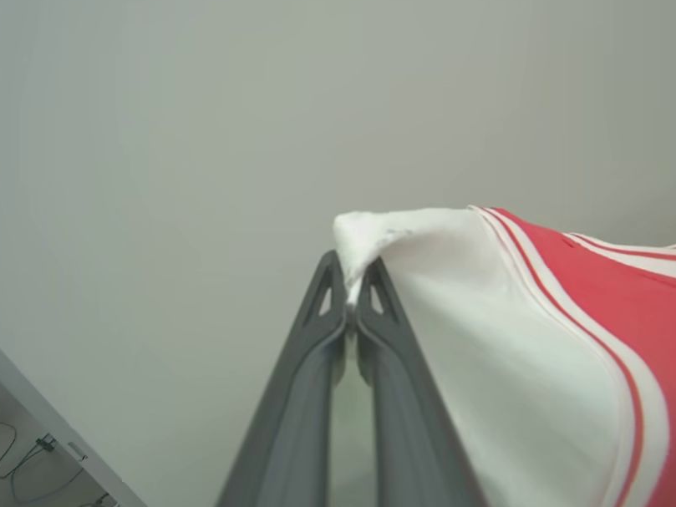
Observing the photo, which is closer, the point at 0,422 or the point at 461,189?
the point at 461,189

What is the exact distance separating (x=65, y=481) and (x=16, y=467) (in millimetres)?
252

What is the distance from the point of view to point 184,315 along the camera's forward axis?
0.48 meters

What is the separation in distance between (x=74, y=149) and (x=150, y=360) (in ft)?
0.83

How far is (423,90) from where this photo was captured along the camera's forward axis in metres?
0.43

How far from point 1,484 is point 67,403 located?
1.06 m

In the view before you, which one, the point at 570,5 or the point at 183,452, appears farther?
the point at 183,452

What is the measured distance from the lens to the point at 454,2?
1.313 feet

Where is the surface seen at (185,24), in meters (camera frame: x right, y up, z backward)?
(-0.139, 0.210, -0.360)

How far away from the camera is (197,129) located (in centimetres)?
39.9

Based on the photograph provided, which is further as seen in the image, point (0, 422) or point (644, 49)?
point (0, 422)

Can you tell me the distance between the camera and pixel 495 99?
0.45m

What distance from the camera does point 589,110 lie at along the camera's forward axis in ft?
1.57

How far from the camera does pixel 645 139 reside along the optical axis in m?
0.51

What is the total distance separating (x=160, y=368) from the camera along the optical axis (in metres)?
0.50

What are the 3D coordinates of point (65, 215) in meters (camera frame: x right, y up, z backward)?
(-0.275, 0.039, -0.406)

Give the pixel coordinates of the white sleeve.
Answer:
(511, 347)

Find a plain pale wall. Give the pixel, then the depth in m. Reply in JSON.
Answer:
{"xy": [135, 114], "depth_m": 0.382}

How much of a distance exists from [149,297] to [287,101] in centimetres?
26.6
